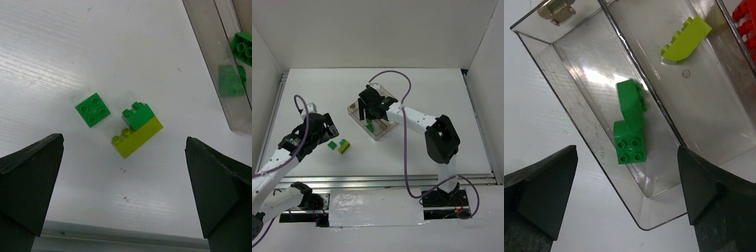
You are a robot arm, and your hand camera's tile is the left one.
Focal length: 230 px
Prompt: how far are the fingertips from the longer yellow-green brick seen at <141, 136>?
Response: 5.1 inches.

Prompt: Is the square green brick seen at <92, 109> left or right of the gripper, and by how much?
Response: Left: 1.6 inches.

Prompt: The short green brick seen at <137, 115> - right of the hand or not?
Response: Yes.

Prompt: Estimate how much forward motion is left before the fingertips draw even with the square green brick seen at <92, 109>.
Response: 3.7 inches.

